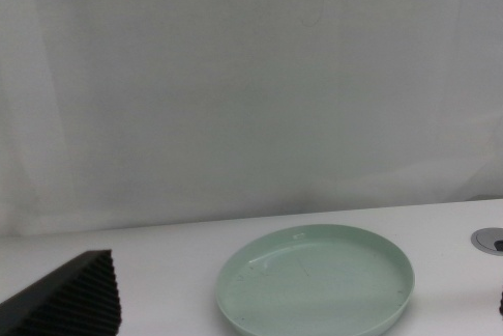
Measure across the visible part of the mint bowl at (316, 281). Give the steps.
True size ≈ 18.5 cm
Edge pixels: (216, 283), (414, 283)
Apparent size = 414 - 216 = 198 px
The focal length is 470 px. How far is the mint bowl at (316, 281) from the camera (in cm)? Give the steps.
Depth = focal length * true size / apparent size = 470 * 18.5 / 198 = 43.9 cm
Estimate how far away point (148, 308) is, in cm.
44.2
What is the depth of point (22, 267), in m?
0.540
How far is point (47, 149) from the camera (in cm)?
57.6
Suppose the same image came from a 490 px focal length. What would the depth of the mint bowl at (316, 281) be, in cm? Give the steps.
Depth = focal length * true size / apparent size = 490 * 18.5 / 198 = 45.8 cm
